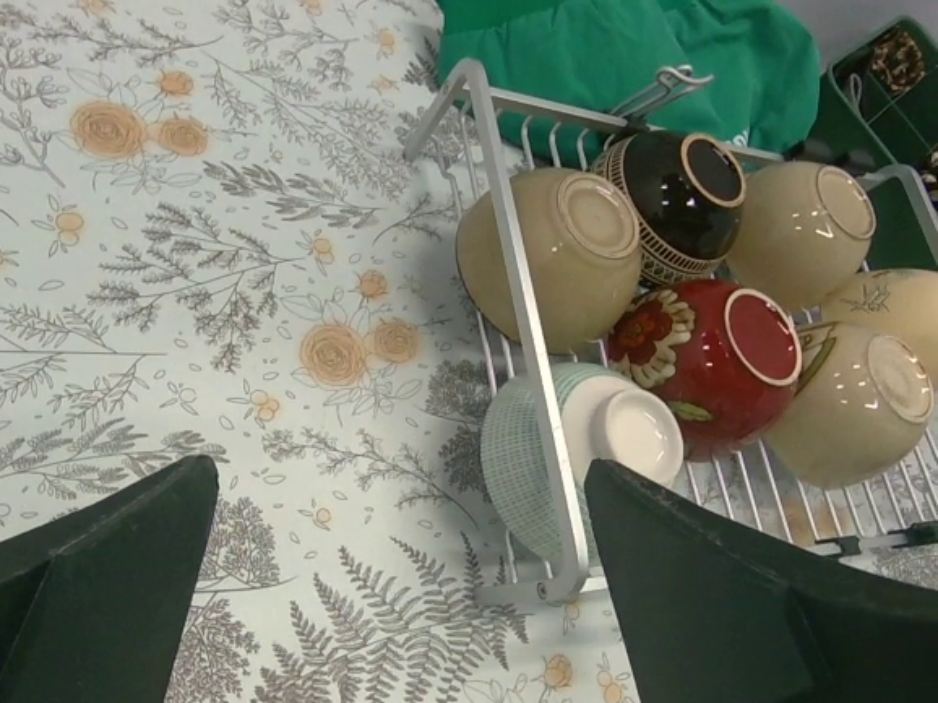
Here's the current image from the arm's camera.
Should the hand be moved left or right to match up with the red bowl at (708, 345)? right
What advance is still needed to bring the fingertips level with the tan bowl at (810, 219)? 28.3 cm
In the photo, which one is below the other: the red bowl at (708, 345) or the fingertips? the fingertips
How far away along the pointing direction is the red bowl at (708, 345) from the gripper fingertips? 16.0 cm
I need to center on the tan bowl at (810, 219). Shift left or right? right
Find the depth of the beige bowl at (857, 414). 38.0 cm
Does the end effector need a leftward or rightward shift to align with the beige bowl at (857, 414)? right
